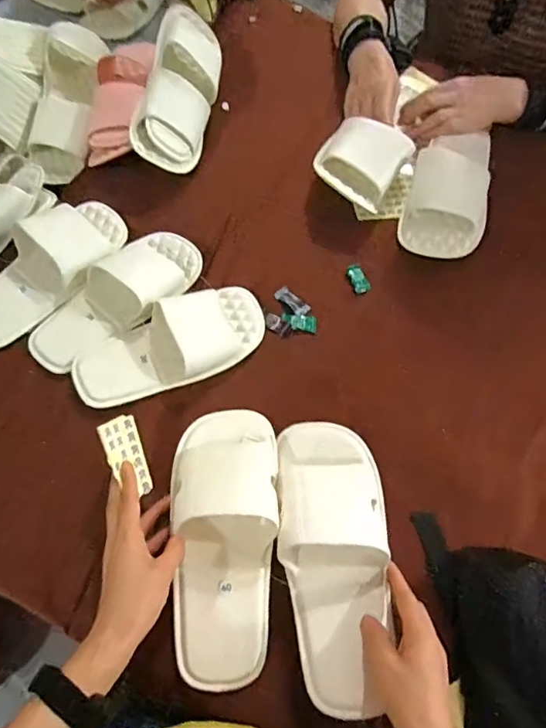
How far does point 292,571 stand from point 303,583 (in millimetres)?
16

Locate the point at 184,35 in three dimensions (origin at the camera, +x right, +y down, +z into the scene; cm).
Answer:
(-12.2, -44.8, 68.2)

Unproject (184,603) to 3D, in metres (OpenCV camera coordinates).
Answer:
(-0.087, 0.236, 0.472)

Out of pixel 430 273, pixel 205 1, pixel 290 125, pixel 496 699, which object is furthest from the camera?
pixel 205 1

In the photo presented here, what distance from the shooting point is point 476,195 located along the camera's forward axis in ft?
2.217

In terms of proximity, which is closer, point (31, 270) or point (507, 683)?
point (507, 683)

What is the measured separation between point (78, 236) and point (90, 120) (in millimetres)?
238

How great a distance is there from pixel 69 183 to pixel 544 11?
2.566 feet

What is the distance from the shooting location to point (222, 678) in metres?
0.455

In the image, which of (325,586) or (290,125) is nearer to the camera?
(325,586)

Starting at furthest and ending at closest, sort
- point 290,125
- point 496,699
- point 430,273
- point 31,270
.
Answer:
point 290,125, point 430,273, point 31,270, point 496,699

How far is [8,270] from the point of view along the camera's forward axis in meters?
0.614

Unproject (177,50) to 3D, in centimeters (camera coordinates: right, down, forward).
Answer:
(-13.2, -43.1, 68.6)

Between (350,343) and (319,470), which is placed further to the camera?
(350,343)

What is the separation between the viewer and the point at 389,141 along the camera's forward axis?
0.671 meters

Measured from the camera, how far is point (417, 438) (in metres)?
0.574

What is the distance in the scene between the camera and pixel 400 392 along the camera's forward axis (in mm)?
597

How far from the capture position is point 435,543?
53.3cm

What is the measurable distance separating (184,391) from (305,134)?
450 millimetres

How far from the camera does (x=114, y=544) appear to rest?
0.440 m

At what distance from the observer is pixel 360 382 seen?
0.601m

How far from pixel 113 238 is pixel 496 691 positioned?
0.664m

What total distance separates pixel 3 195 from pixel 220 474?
0.479 meters
